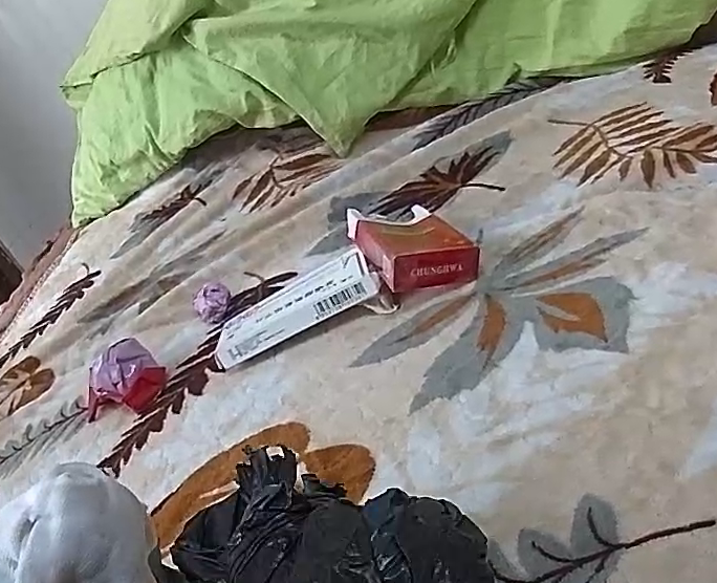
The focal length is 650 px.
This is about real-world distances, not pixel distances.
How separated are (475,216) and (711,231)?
0.167 metres

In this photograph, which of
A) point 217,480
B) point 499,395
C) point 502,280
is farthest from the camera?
point 502,280

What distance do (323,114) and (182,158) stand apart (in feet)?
0.885

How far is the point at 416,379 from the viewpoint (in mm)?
332

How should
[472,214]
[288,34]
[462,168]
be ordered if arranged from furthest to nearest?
[288,34] → [462,168] → [472,214]

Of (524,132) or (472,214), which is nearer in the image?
(472,214)

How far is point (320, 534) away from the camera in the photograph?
116mm

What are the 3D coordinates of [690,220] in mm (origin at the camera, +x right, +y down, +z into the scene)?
(192, -49, 342)

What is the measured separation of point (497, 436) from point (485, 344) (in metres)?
0.068

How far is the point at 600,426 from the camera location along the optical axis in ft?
0.829

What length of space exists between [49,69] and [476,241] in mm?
993

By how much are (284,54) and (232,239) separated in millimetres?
215

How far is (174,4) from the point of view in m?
0.669

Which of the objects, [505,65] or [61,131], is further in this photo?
[61,131]

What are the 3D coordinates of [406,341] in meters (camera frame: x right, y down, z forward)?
(0.027, 0.028, 0.364)

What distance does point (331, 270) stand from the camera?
419 mm

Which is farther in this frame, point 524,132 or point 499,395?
point 524,132

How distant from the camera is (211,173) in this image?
0.767 m

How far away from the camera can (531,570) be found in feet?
0.687

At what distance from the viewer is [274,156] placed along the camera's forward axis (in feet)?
2.356

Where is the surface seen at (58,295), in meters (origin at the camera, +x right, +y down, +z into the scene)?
(-0.365, -0.009, 0.730)

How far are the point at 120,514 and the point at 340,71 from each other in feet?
1.786

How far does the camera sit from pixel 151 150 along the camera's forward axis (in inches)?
30.14
